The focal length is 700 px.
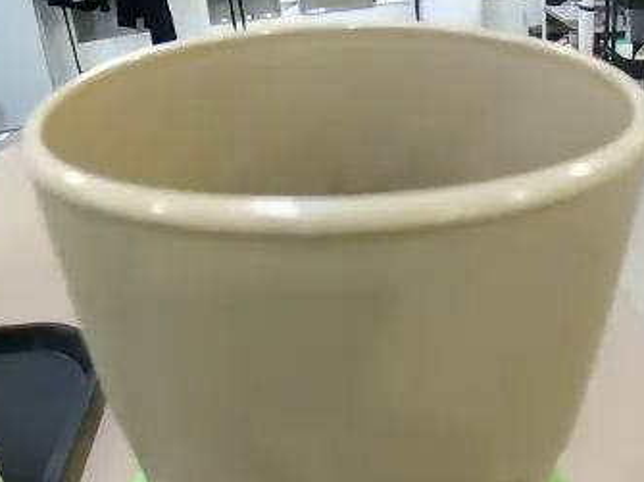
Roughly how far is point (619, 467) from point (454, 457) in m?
0.253

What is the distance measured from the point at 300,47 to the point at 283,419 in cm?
6.7

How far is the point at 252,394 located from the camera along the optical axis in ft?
0.207

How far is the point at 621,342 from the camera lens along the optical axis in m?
0.351

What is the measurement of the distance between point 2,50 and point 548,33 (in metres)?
3.026

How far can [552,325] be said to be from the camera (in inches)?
2.54

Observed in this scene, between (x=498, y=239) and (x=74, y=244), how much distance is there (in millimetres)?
39

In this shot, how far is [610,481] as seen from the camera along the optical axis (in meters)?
0.272

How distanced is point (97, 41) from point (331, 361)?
4.387m

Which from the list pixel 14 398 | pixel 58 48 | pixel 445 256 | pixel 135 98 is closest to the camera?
pixel 445 256

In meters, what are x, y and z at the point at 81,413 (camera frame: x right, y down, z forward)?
(-0.124, 0.088, 0.331)

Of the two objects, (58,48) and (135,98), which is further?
(58,48)

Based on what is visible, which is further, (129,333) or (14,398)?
(14,398)

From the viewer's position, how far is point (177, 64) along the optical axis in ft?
0.335

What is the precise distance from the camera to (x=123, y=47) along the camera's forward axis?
13.272ft

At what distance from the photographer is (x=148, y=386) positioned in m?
0.068

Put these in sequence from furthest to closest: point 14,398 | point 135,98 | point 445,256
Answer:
point 14,398 > point 135,98 > point 445,256

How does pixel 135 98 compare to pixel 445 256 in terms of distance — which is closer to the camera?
pixel 445 256

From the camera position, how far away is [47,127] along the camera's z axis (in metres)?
0.077

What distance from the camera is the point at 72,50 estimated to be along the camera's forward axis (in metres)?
4.001

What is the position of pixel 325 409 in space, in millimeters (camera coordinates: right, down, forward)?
(0, 16, 63)

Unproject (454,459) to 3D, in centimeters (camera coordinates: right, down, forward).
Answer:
(1.4, 2.3, 7.0)

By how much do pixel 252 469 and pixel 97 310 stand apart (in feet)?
0.077
